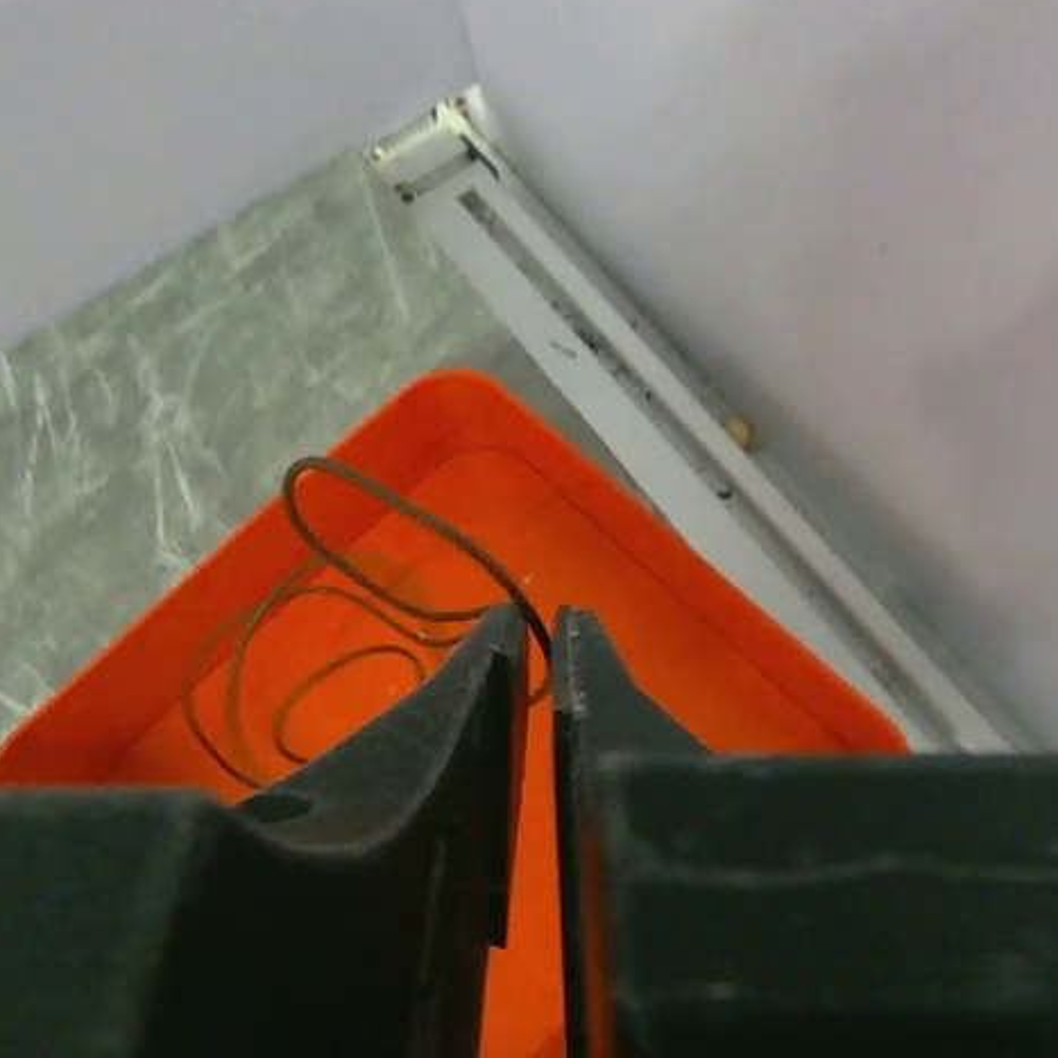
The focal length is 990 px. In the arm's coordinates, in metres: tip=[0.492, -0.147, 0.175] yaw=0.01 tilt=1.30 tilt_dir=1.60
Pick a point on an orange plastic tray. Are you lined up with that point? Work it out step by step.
Orange plastic tray: pixel (458, 447)
Spot straight below the gripper: (597, 796)
Gap right in the picture ≈ -0.047 m
Gap up in the picture ≈ 0.115 m
Picture right, in the arm's axes = (cos(yaw), sin(yaw)) = (cos(0.01), sin(0.01)) = (1.000, 0.010)
Picture up, in the arm's axes = (-sin(yaw), cos(yaw)) = (-0.010, 1.000)
Move = gap right · picture right + gap up · picture up = -0.047 · (1.000, 0.010) + 0.115 · (-0.010, 1.000) = (-0.048, 0.115) m
New position = tip + move = (0.492, -0.147) + (-0.048, 0.115) = (0.444, -0.032) m
Length of the move = √((-0.048)² + 0.115²) = 0.125 m
Lined up (within 0.02 m)? 0.125 ≥ 0.02, so no
